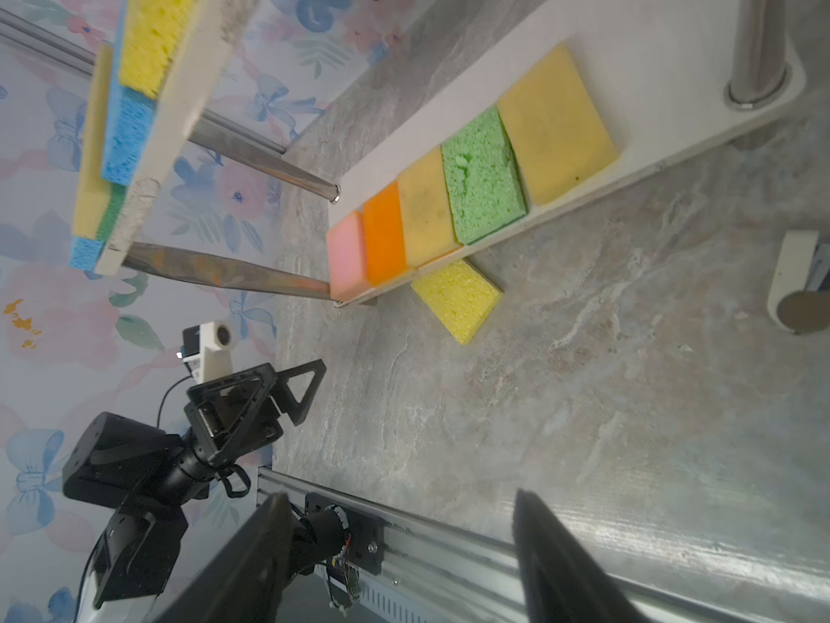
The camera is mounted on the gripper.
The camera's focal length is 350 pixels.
Tell me the sideways distance I'd have to cover to line up with the bright yellow sponge at [460, 295]. Tell me briefly. About 6.5 cm to the right.
Figure out whether the pink sponge at [346, 237] lies left or right of the hand. Tell me briefly. From what I can see, left.
Determine the lateral and vertical displacement of the end effector required to align it with the blue sponge at [131, 107] in the gripper frame. Reply in plain English. 14.6 cm to the left and 9.6 cm up in the gripper's own frame.
How far away along the pointing direction is the pink sponge at [346, 237] from the gripper fingertips? Tell me briefly. Looks like 42.2 cm.
How far in front of the tool tip does the bright yellow sponge at [460, 295] sit along the tool axis, ignoring sideways offset? Tell me briefly. 34.2 cm in the pointing direction.
